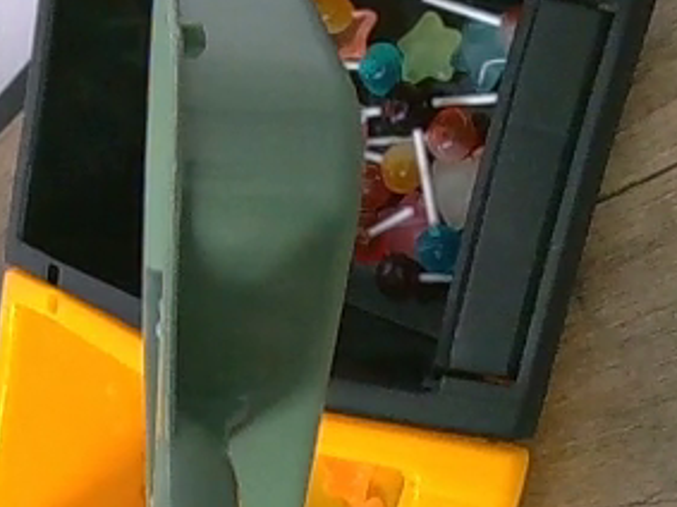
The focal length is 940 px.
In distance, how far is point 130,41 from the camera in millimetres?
316

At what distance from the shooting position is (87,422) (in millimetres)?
339

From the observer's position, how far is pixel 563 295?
233mm

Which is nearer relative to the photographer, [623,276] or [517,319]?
[517,319]

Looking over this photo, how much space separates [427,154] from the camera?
286 millimetres

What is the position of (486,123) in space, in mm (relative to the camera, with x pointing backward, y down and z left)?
(-278, -37, -41)

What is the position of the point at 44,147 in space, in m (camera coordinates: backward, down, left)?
(-0.307, -0.036, 0.099)

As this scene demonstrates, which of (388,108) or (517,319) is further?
(388,108)

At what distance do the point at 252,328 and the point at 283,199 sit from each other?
17 millimetres

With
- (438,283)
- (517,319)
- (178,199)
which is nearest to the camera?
(178,199)

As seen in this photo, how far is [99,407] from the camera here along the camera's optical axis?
34.0 centimetres

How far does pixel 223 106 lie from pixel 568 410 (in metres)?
0.186

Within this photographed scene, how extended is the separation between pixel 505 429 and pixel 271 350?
130mm

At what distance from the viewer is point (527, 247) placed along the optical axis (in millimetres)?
230

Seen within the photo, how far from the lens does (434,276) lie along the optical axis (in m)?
0.287

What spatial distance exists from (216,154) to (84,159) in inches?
8.90

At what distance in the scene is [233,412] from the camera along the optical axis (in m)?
0.118

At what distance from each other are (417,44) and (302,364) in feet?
0.625

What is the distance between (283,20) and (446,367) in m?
0.132

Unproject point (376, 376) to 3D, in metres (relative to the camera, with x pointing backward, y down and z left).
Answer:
(-0.247, 0.032, -0.009)

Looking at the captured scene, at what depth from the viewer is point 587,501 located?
26.0 cm

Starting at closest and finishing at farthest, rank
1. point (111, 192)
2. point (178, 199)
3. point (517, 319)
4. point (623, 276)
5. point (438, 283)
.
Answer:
point (178, 199) → point (517, 319) → point (623, 276) → point (438, 283) → point (111, 192)

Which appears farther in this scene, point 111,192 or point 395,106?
point 111,192
